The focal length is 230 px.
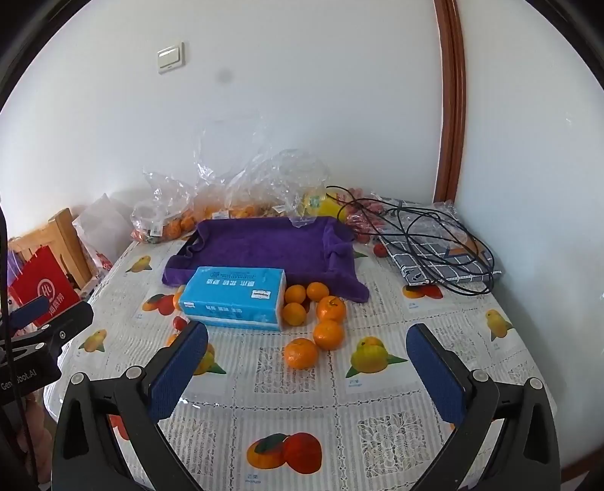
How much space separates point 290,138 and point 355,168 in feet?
0.670

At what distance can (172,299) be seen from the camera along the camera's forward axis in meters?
0.387

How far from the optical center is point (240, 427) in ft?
0.671

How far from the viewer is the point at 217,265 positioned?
465mm

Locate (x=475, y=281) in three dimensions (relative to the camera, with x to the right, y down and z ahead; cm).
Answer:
(35.8, 7.0, 38.1)

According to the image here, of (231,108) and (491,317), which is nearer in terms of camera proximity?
(491,317)

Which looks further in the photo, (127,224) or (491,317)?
(127,224)

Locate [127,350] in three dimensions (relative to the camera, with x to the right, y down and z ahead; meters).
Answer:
(-0.295, 0.170, 0.280)

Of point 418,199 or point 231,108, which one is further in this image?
point 418,199

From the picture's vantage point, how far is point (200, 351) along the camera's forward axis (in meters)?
0.094

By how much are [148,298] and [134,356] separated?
142 millimetres

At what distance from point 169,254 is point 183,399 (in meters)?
0.375

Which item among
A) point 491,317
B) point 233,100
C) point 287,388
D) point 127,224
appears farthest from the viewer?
point 127,224

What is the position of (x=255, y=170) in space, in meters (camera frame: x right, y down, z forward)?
(-0.104, -0.168, 0.500)

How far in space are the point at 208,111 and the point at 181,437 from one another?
0.715 meters

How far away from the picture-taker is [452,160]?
567mm

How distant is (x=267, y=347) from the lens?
306mm

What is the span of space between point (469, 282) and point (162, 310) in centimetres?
60.0

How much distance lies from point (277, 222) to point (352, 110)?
0.369 metres

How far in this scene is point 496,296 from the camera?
16.44 inches

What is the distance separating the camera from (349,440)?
188mm

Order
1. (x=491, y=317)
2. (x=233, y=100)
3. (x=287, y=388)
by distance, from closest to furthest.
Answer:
(x=287, y=388), (x=491, y=317), (x=233, y=100)

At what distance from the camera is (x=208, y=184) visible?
0.414m
